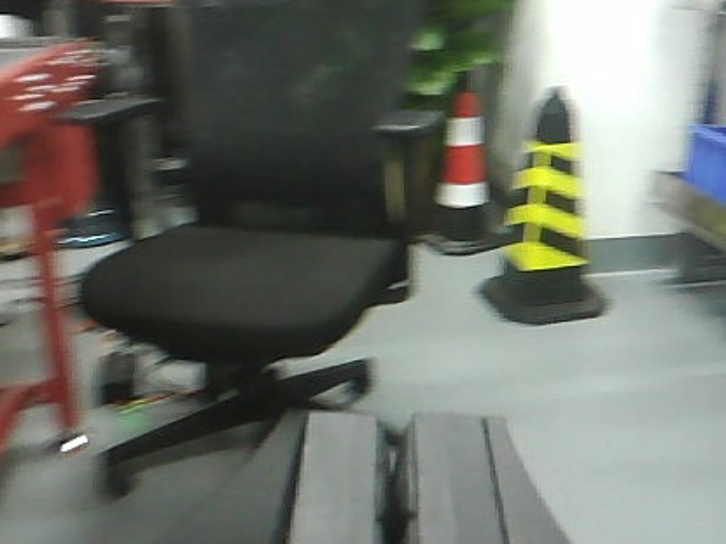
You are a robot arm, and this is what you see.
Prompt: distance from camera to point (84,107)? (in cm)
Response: Approximately 167 centimetres.

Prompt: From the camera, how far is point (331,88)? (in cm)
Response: Approximately 180 centimetres.

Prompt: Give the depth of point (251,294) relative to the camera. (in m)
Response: Approximately 1.40 metres.

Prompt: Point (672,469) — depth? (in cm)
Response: Approximately 167 centimetres.

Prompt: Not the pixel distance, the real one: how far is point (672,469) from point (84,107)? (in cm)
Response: Approximately 132 centimetres.

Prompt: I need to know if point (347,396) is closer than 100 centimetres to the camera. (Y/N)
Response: N.

